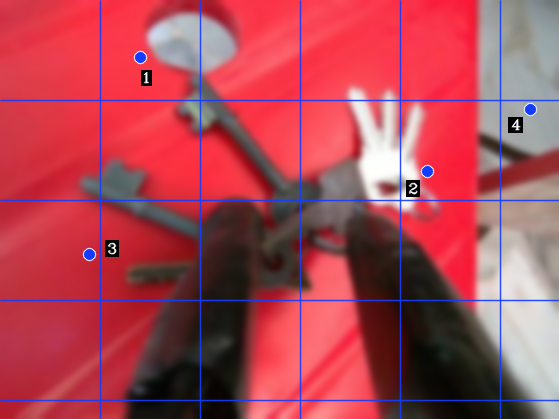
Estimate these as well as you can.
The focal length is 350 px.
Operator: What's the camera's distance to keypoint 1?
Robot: 11.5 centimetres
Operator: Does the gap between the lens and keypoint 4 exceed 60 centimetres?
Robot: Yes
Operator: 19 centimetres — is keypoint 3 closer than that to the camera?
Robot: Yes
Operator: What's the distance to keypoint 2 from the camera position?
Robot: 15.8 centimetres
